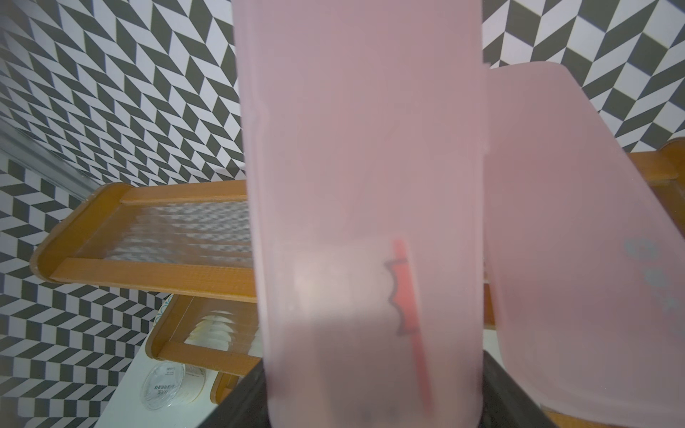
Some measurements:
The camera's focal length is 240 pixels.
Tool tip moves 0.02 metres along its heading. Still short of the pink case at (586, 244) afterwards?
Yes
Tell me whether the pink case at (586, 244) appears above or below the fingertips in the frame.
Above
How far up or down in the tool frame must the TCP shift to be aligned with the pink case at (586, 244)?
Up by 0.027 metres
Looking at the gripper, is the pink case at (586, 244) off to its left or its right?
Right
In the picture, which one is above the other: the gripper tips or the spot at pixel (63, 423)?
The gripper tips
